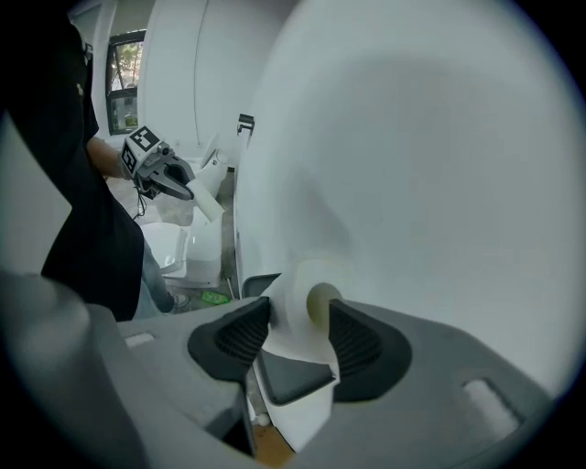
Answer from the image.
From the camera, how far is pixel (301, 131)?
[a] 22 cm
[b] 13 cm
a
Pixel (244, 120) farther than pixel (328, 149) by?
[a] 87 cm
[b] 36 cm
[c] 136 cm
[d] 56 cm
d
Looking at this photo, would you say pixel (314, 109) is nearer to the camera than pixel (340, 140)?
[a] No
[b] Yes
a
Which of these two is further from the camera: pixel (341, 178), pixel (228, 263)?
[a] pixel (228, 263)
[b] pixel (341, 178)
a
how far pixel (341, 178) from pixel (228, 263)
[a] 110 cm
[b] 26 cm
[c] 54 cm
a
